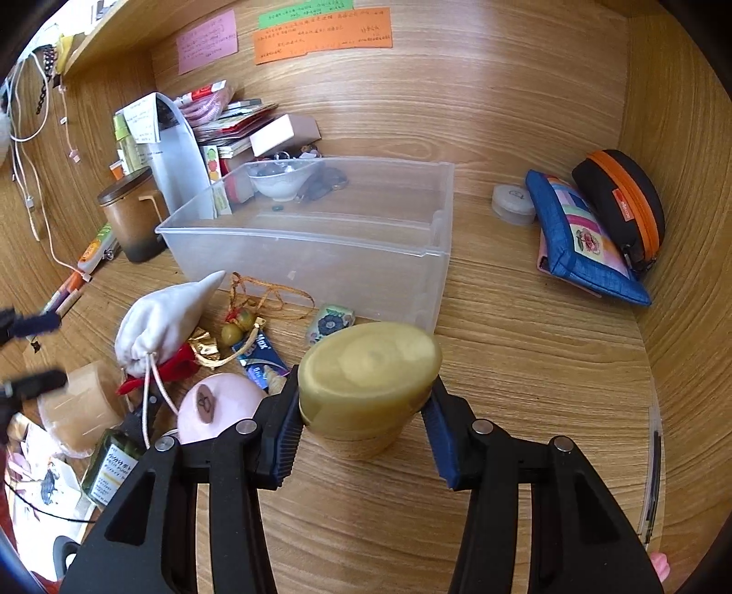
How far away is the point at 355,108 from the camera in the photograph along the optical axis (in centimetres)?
31.9

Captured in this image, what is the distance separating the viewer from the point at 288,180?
0.314 meters

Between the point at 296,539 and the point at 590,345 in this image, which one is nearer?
the point at 296,539

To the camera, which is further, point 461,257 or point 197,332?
point 461,257

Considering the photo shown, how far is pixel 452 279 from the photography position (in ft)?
0.801

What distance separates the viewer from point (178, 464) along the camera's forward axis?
0.056 m

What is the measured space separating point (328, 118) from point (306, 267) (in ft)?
0.929

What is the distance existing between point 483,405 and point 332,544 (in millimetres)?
124

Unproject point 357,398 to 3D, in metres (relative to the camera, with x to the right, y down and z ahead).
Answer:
(-0.001, 0.028, 0.082)

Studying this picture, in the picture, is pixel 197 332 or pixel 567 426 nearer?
pixel 567 426

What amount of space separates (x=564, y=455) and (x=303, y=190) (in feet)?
1.130

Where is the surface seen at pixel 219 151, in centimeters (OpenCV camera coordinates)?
(-19.3, -20.5, 30.6)

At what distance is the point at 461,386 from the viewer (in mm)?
173

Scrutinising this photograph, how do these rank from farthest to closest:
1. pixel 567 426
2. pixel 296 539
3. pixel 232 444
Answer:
1. pixel 567 426
2. pixel 296 539
3. pixel 232 444

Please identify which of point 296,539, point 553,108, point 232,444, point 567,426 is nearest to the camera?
point 232,444

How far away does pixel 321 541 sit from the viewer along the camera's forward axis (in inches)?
4.31

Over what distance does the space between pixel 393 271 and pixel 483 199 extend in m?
0.274

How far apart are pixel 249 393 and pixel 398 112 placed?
36.3cm

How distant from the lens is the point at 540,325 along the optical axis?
20.2 cm

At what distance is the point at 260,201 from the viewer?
35.0 cm

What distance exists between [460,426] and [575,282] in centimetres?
19.9

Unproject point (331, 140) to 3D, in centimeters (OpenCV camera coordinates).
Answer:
(-4.5, -24.0, 36.2)

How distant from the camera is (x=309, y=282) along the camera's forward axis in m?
0.202
